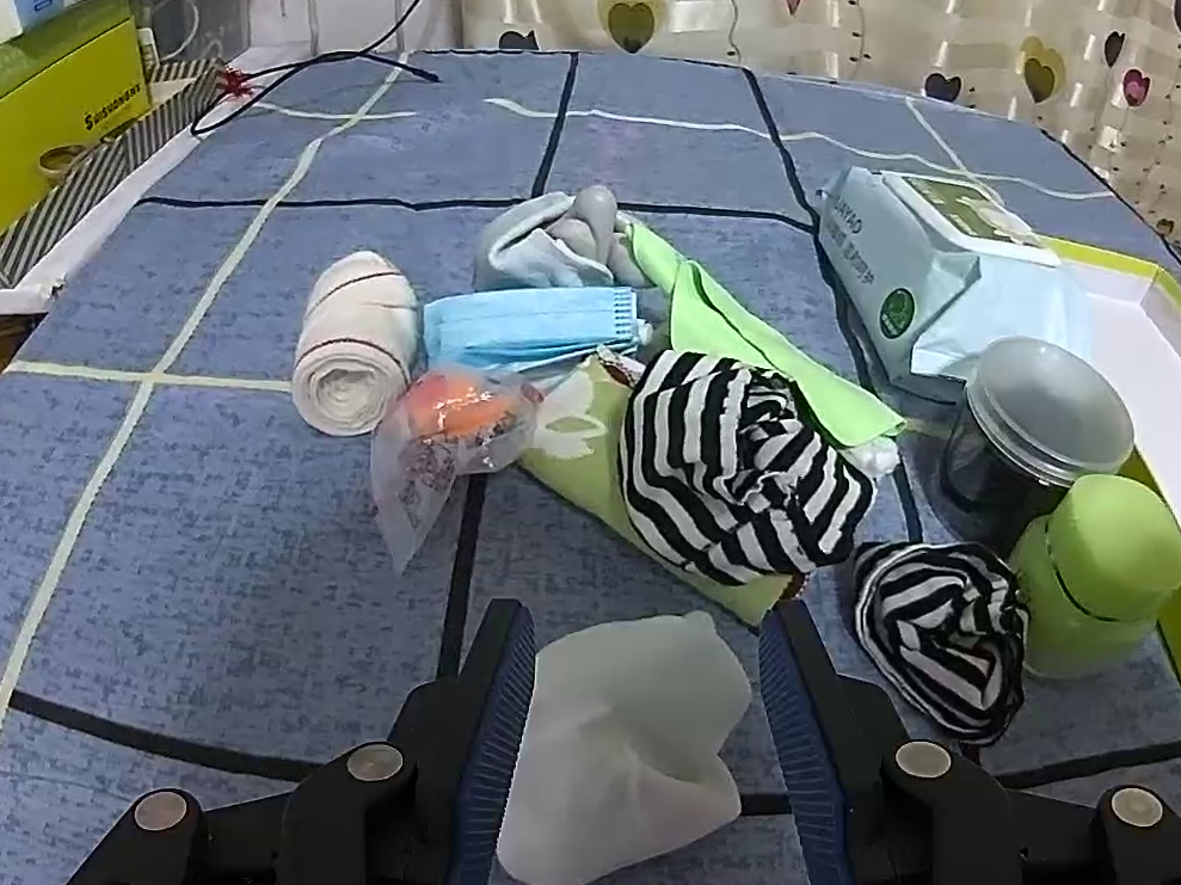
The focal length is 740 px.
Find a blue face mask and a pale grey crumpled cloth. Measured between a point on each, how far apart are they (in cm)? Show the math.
Blue face mask: at (526, 332), depth ~ 27.3 cm
Pale grey crumpled cloth: at (621, 756), depth ~ 15.9 cm
Offset across the image ~ 12.0 cm
Depth offset = 27.3 - 15.9 = 11.4 cm
Total distance = sqrt(offset across the image**2 + depth offset**2) = sqrt(12.0**2 + 11.4**2) = 16.6 cm
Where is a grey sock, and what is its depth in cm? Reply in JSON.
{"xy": [549, 237], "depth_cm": 27.7}
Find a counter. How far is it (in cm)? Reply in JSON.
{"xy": [191, 541], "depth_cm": 22.8}
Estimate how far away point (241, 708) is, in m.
0.19
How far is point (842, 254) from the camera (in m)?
0.37
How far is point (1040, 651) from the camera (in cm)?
21.5
